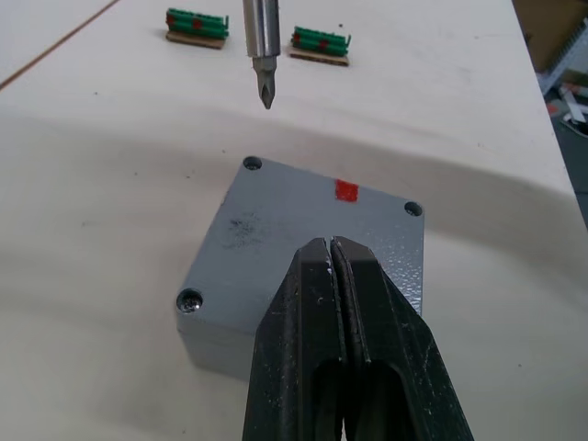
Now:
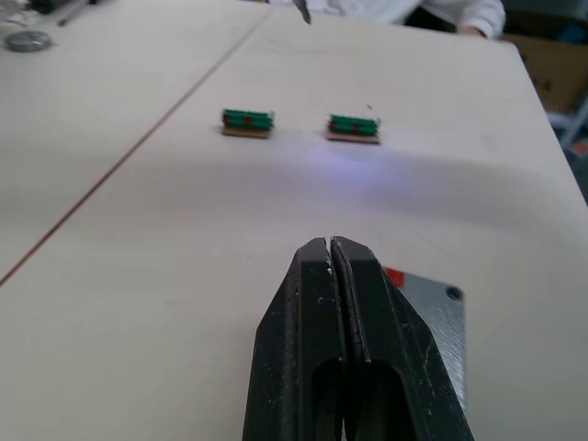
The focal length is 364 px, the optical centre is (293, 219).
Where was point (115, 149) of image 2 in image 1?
[32, 45]
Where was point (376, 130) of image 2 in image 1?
[345, 50]
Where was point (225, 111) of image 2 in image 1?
[170, 11]
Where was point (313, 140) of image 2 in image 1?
hidden
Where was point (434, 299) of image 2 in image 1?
[390, 216]
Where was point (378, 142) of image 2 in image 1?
[347, 64]
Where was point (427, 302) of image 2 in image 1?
[382, 219]
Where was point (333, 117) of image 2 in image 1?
[297, 29]
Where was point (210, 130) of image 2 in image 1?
[153, 33]
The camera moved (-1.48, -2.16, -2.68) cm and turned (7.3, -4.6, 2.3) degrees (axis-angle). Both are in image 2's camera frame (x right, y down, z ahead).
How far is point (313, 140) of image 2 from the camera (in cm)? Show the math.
In image 1: hidden, so can't triangulate
Depth by eye ≈ 33.4 cm
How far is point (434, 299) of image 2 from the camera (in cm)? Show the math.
In image 1: (390, 216)
Lens distortion: small
Corrected for the turn = (390, 216) rotated by (-7.3, 4.6, -2.3) degrees = (424, 258)
Shift in y = 258 - 299 = -41 px
Pixels from centre = 258 - 219 = 39 px
Depth = (focal length * move down - pixels from centre * move ahead) / shift = (364 * (-2.16) - 39 * (-2.68)) / (-41) = (-786.24 - (-104.52)) / (-41) = -681.72 / (-41) = 16.6 cm
